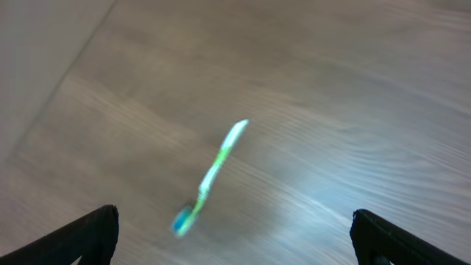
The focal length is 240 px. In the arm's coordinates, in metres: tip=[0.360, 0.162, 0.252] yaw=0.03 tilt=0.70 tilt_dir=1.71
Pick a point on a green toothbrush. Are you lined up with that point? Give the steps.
Green toothbrush: pixel (185, 218)
Where the gripper would land, going straight down: (251, 198)
Error right in the picture ≈ -0.097 m
Error up in the picture ≈ -0.030 m
Picture right, in the arm's axes = (cos(yaw), sin(yaw)) = (cos(0.03), sin(0.03)) = (1.000, 0.030)
Picture up, in the arm's axes = (-sin(yaw), cos(yaw)) = (-0.030, 1.000)
Move = error right × picture right + error up × picture up = -0.097 × (1.000, 0.030) + (-0.030) × (-0.030, 1.000) = (-0.096, -0.033) m
New position = tip + move = (0.360, 0.162) + (-0.096, -0.033) = (0.264, 0.129) m
Distance to move = √((-0.096)² + (-0.033)²) = 0.102 m
Lined up (within 0.02 m)? 0.102 ≥ 0.02, so no
